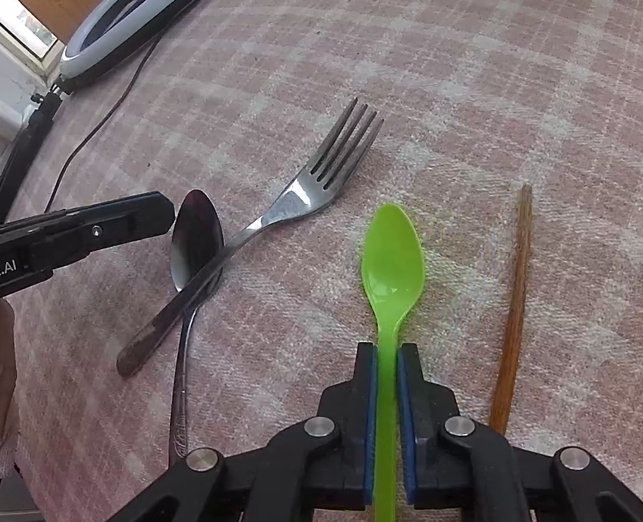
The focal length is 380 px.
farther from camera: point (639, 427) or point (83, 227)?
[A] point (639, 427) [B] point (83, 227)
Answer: [B]
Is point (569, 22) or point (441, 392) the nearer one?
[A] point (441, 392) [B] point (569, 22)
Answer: [A]
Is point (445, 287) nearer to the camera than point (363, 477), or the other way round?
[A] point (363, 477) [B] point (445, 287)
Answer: [A]
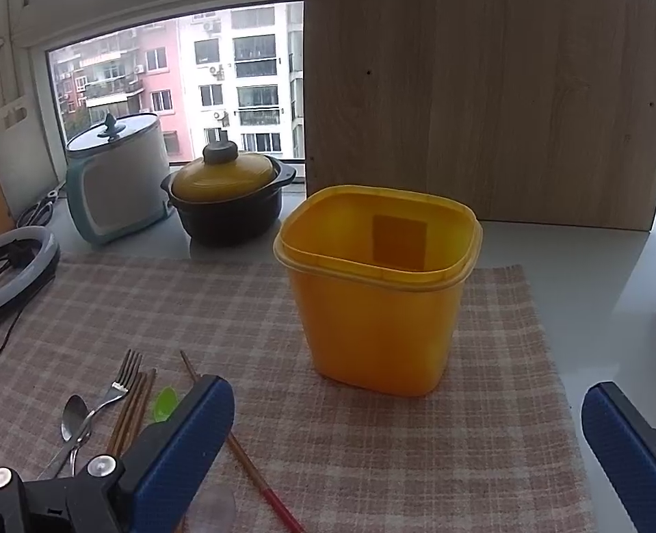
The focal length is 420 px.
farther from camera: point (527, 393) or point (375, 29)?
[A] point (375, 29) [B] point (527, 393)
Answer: [A]
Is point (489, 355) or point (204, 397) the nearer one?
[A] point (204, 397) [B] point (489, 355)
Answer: [A]
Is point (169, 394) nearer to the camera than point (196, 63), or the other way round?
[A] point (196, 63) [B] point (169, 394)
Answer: [B]
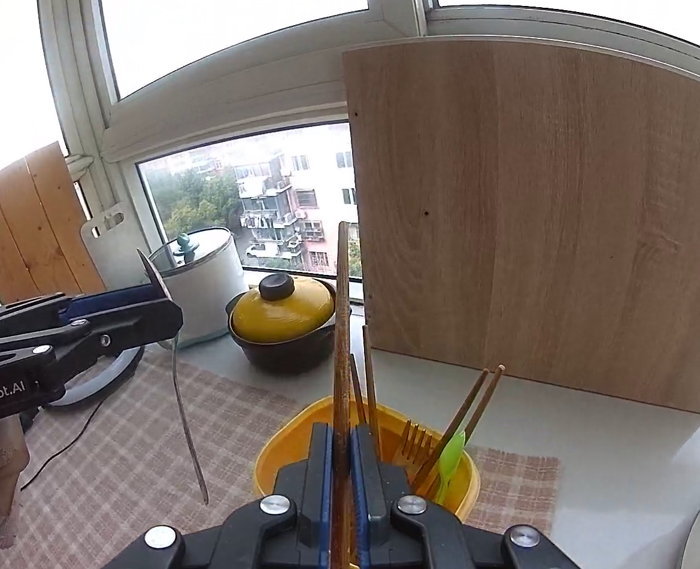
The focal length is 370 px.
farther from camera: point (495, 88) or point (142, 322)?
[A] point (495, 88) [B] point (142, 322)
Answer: [A]
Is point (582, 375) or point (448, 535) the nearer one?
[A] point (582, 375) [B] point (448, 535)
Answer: [B]
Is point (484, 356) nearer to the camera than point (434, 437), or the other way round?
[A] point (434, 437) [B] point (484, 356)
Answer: [A]
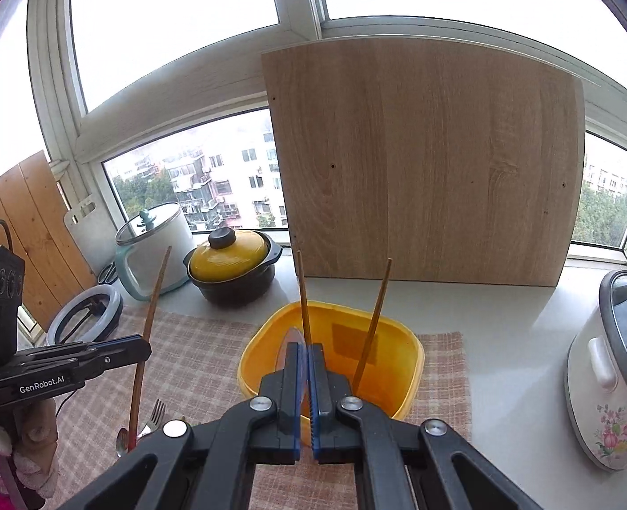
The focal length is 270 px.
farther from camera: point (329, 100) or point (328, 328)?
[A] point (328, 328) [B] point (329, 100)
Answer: [B]
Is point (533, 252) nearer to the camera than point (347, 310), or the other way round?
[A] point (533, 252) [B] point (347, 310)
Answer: [B]
